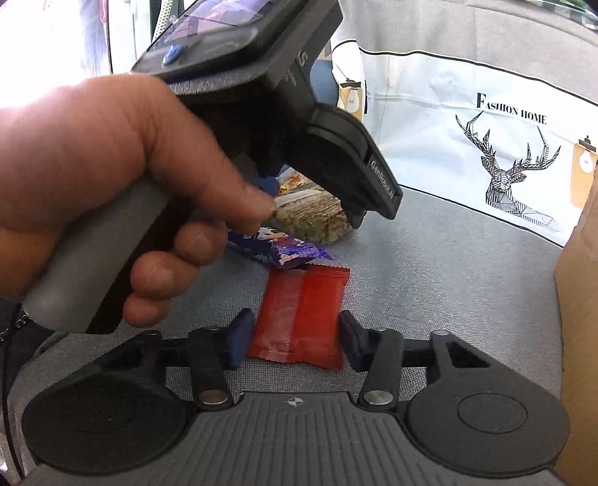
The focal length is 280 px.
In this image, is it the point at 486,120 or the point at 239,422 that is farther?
the point at 486,120

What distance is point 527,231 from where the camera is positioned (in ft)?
0.787

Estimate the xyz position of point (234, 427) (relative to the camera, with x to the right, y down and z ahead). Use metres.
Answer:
(-0.012, 0.035, 0.047)

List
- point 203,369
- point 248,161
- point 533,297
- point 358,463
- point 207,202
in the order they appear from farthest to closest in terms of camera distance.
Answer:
point 533,297 → point 248,161 → point 207,202 → point 203,369 → point 358,463

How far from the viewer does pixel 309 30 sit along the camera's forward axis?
0.082m

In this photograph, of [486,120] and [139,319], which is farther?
[486,120]

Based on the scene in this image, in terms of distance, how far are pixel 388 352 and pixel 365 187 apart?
9.1 cm

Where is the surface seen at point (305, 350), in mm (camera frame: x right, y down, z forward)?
(5, 48, 128)

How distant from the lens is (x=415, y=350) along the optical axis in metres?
0.084

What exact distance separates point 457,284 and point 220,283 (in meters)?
0.177

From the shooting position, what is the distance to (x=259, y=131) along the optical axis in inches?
4.30

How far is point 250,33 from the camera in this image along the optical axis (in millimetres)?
70

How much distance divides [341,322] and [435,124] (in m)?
0.397

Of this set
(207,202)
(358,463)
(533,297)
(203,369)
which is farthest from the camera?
(533,297)

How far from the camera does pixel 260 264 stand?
21.3cm

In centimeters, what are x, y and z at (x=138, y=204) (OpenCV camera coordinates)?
(-5.4, -1.6, 8.5)

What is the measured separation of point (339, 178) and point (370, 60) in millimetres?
408

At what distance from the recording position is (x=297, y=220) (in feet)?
0.737

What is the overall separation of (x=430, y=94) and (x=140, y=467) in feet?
1.682

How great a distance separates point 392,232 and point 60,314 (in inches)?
9.63

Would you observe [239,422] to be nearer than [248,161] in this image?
Yes

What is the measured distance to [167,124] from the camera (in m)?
0.074

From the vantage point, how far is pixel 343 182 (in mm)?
147
